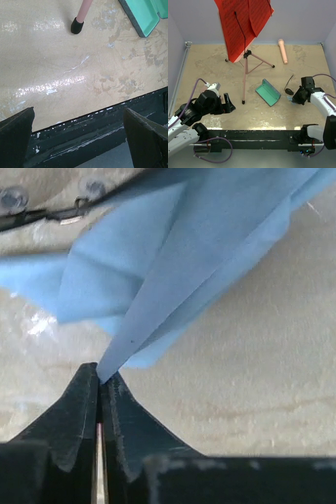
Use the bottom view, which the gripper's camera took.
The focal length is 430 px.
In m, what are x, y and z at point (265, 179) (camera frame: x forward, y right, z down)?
(0.123, 0.027, -0.044)

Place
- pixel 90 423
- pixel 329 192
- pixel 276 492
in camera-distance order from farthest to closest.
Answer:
pixel 329 192
pixel 90 423
pixel 276 492

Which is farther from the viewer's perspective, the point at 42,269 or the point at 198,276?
the point at 42,269

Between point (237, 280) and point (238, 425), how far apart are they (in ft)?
0.227

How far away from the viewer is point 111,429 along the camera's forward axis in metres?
0.088

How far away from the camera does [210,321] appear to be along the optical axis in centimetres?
16.0

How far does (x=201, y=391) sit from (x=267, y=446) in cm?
4.0

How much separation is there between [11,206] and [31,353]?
0.219ft

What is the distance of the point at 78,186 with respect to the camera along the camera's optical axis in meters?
0.137

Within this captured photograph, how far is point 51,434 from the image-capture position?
3.25 inches

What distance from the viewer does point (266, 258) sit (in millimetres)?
143

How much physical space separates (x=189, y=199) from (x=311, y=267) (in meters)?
0.045

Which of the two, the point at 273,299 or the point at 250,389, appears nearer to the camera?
the point at 273,299

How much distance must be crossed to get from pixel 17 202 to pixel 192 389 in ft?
0.329

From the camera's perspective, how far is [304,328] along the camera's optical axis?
15.6 centimetres

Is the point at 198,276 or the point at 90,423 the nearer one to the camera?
the point at 90,423

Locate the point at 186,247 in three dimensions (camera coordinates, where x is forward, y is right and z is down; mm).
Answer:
(132, 5, -27)

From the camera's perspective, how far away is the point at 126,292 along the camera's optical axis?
154 millimetres

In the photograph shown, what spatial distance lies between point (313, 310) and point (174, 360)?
5.4 cm

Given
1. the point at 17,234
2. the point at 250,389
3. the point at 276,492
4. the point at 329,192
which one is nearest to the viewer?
the point at 276,492

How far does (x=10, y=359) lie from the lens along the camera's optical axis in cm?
18.6

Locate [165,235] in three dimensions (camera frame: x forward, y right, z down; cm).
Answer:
(13.9, -0.1, -3.3)

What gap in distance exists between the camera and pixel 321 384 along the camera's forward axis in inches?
6.65
